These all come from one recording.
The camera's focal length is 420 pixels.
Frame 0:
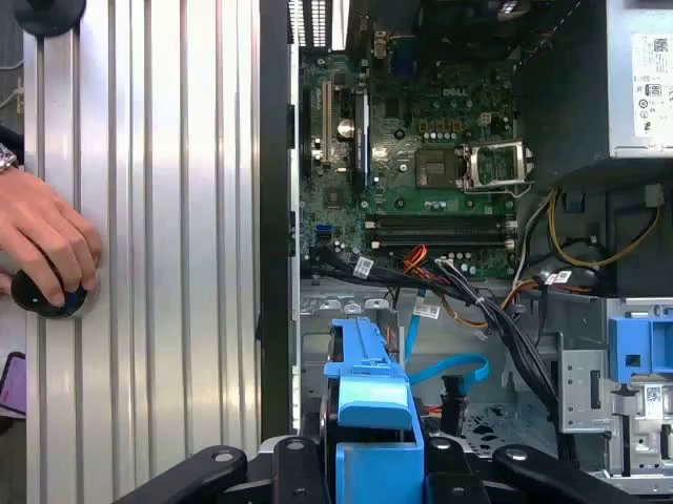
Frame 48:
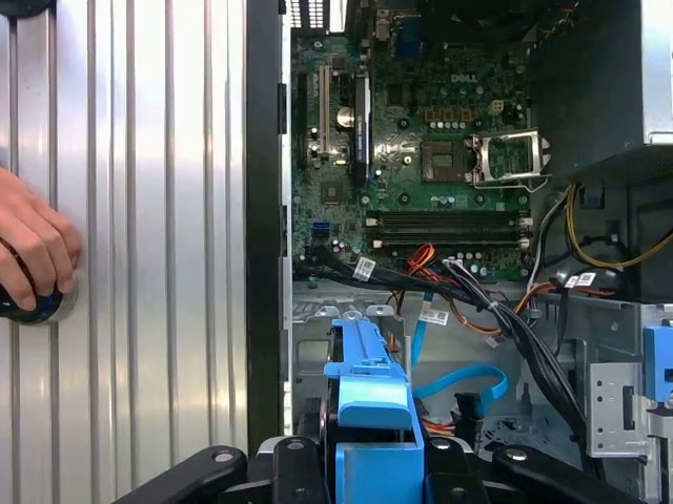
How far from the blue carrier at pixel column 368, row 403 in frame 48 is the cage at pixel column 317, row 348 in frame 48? 31.7 centimeters.
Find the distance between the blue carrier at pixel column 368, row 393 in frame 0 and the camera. 11.3 centimeters.
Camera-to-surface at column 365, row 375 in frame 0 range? 12.6 centimeters.
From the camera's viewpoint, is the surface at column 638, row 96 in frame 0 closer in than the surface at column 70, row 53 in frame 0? Yes.
